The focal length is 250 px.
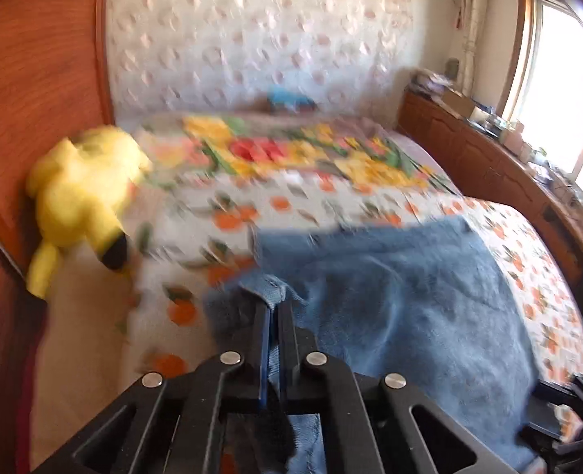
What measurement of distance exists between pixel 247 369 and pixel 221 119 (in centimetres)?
109.5

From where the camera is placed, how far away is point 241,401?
6.0 cm

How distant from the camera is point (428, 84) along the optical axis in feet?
4.91

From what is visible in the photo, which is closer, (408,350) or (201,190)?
(408,350)

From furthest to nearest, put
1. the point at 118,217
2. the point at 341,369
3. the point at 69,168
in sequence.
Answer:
the point at 118,217 → the point at 69,168 → the point at 341,369

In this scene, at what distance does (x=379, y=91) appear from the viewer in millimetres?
1694

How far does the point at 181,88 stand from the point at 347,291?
1.85 m

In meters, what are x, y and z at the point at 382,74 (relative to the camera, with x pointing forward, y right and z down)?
(1.587, 0.730, -1.273)

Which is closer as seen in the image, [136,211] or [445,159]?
[136,211]

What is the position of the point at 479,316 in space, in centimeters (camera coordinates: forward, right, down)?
(13.7, 13.6, 5.4)

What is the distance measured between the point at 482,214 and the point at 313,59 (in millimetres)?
1700

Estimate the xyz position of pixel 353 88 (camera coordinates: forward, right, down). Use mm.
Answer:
(1659, 493, -1141)

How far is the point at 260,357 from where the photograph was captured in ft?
0.24

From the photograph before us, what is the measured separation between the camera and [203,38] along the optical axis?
120.1 centimetres

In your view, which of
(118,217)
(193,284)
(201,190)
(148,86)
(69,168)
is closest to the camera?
(193,284)

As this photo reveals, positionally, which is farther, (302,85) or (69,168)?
(302,85)

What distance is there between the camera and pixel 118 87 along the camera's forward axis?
1233 mm

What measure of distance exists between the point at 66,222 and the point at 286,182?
39.8 cm

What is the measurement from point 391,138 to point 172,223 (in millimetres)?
1309

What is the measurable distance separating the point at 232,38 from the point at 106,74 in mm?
1017

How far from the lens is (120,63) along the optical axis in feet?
3.65

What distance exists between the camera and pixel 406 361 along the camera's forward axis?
11.1cm

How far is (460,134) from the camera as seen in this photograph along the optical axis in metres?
1.31
